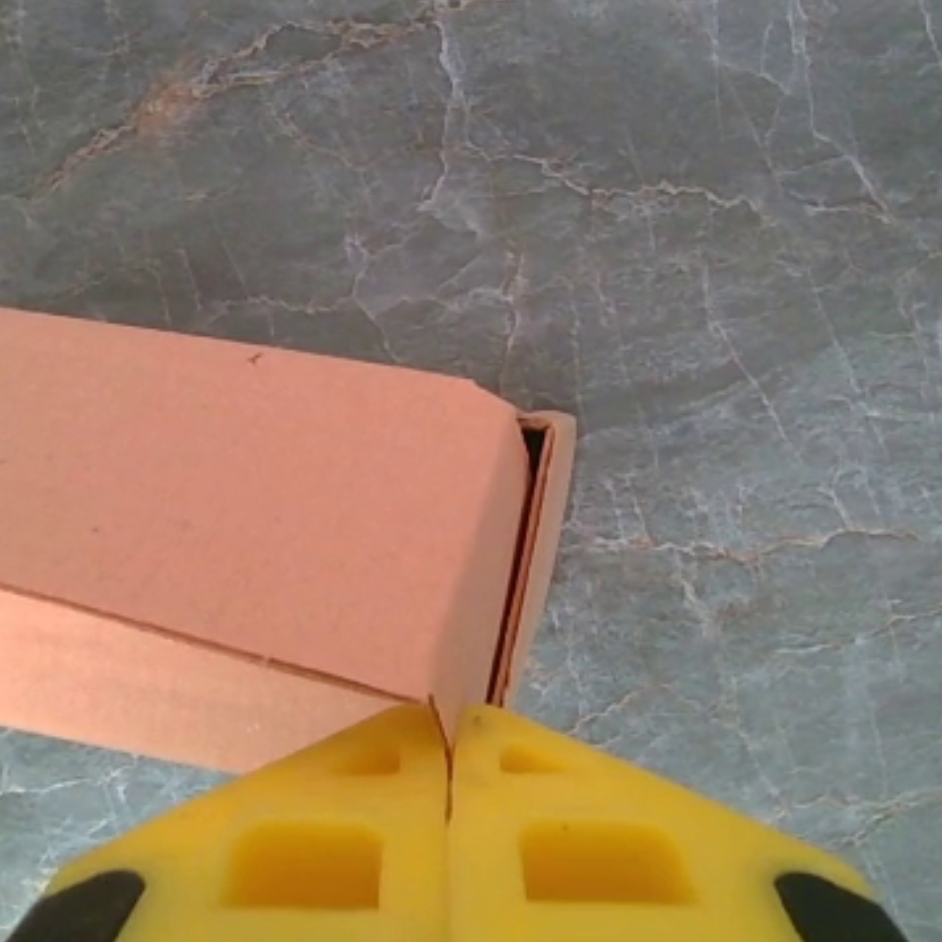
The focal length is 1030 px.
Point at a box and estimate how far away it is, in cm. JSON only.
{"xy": [209, 551], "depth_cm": 9.4}
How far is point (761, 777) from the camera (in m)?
0.198
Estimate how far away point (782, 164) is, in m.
0.201
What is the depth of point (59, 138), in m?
0.225
